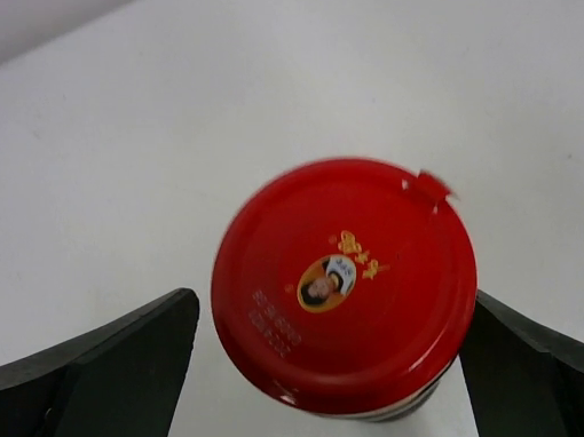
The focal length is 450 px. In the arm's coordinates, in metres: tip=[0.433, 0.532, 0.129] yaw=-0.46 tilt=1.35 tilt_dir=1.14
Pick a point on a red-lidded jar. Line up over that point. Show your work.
Red-lidded jar: at (344, 286)
Spot straight below the gripper: (324, 296)
Gap right in the picture ≈ 0.011 m
Gap up in the picture ≈ -0.013 m (as if seen from straight overhead; perspective puts the point's pixel above the landing spot)
Picture right, in the arm's axes = (cos(yaw), sin(yaw)) = (cos(-0.46), sin(-0.46)) = (0.896, -0.444)
Picture up, in the arm's axes = (-sin(yaw), cos(yaw)) = (0.444, 0.896)
Move = gap right * picture right + gap up * picture up = 0.011 * (0.896, -0.444) + (-0.013) * (0.444, 0.896) = (0.004, -0.017) m
New position = tip + move = (0.433, 0.532) + (0.004, -0.017) = (0.437, 0.515) m
Length of the move = sqrt(0.004^2 + (-0.017)^2) = 0.017 m
Lined up before the move (within 0.02 m)? 0.017 < 0.02, so yes
